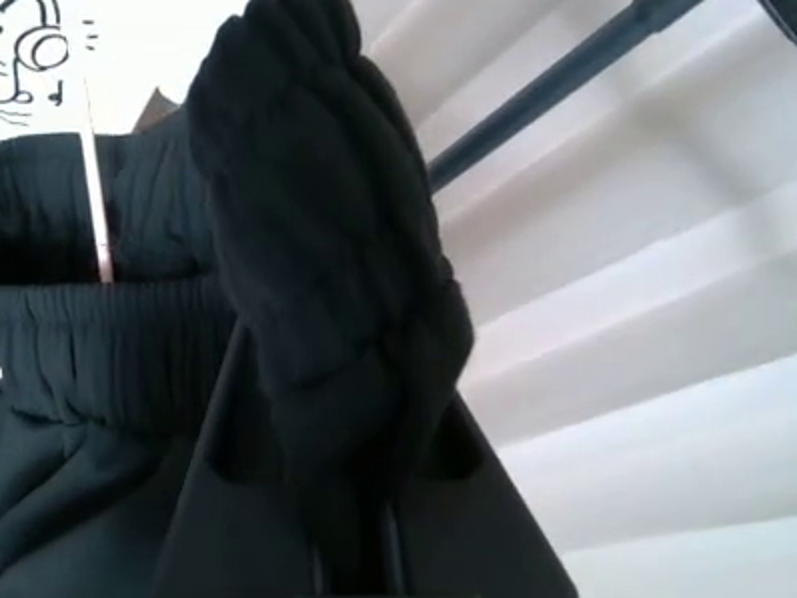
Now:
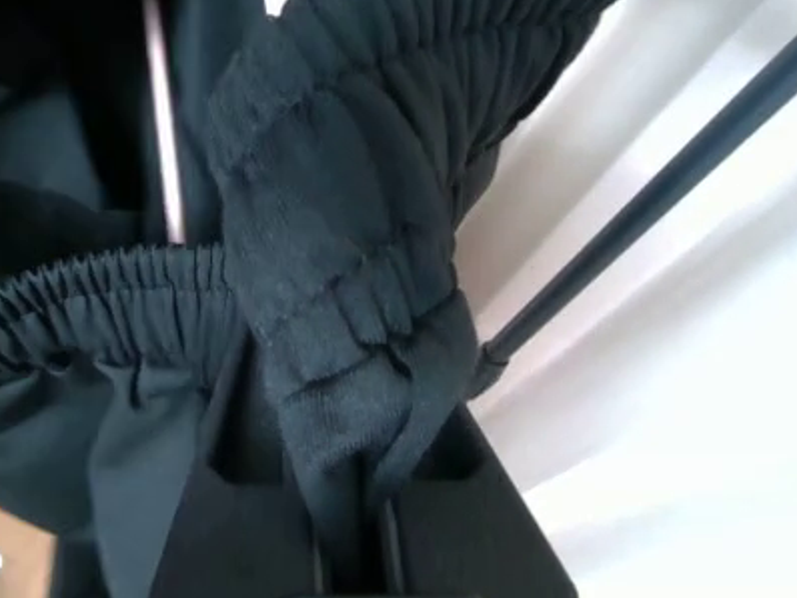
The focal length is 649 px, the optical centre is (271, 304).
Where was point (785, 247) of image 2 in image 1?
[561, 206]
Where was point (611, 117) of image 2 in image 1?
[445, 62]
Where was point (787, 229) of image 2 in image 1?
[565, 191]
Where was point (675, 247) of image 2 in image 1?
[476, 193]
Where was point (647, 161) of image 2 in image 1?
[469, 110]
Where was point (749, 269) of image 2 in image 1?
[531, 221]
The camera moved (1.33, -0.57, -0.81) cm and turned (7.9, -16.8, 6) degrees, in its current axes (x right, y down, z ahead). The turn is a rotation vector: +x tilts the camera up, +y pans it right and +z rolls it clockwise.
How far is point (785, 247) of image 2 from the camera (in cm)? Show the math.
Same point in image 1: (561, 206)
Lens distortion: too large to triangulate
Depth: about 57.5 cm
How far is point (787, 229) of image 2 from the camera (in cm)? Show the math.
Same point in image 1: (565, 191)
Lens distortion: too large to triangulate
Depth: about 57.0 cm
